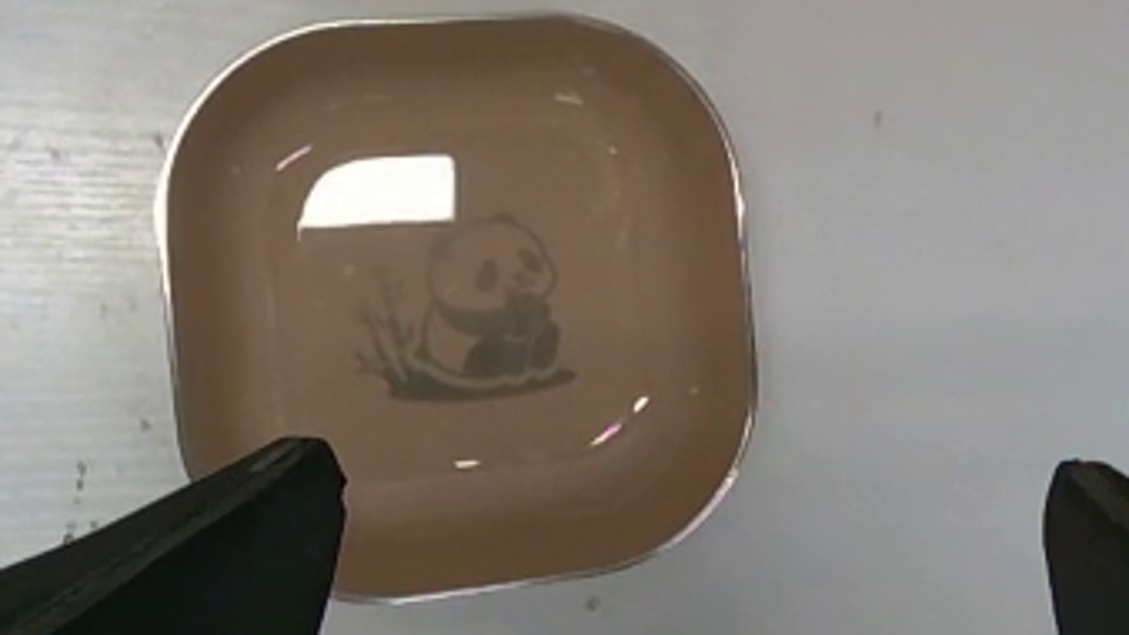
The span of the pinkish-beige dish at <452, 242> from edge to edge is 14.6 cm.
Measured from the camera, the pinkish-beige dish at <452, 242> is 35.5 cm away.
